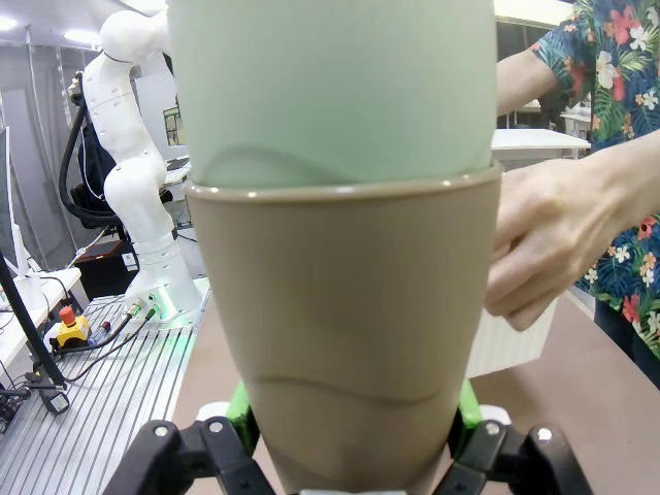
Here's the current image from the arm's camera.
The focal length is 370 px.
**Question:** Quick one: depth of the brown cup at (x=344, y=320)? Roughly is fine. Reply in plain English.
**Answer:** 69 mm, roughly.

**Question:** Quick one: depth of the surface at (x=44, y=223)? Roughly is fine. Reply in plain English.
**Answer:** 3424 mm, roughly.

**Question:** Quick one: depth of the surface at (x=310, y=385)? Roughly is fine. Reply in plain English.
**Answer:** 78 mm, roughly.

